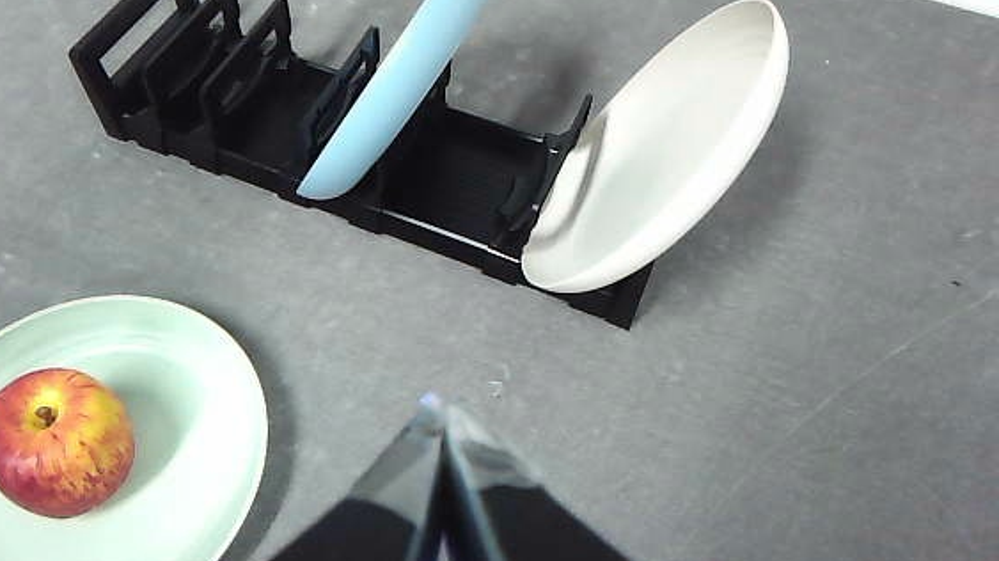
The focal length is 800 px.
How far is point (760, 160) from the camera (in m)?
0.584
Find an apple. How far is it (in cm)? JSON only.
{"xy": [54, 442], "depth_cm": 39.4}
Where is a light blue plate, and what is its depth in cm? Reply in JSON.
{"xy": [440, 23], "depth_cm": 40.2}
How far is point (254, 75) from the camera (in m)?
0.584
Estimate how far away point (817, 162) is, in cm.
58.2
